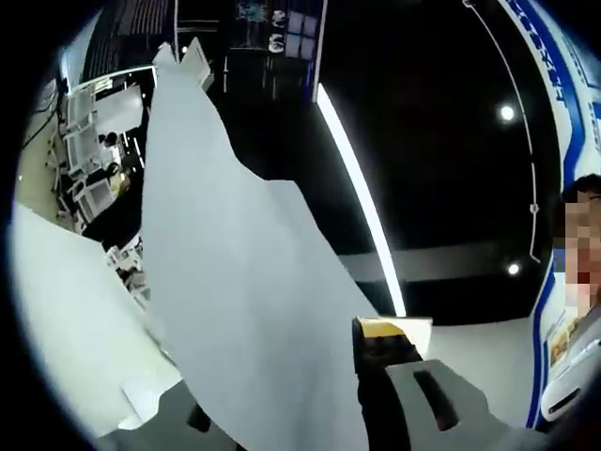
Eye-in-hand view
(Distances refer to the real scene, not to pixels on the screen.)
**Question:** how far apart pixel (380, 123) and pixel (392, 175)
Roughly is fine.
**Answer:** 2 ft

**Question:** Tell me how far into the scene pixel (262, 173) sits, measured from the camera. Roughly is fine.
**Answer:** 9 ft

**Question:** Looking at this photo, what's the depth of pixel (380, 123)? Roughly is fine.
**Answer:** 6 ft

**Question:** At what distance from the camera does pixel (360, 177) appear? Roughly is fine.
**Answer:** 5 ft

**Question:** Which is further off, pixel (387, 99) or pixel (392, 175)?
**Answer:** pixel (392, 175)

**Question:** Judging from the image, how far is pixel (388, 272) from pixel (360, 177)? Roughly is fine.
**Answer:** 4 ft

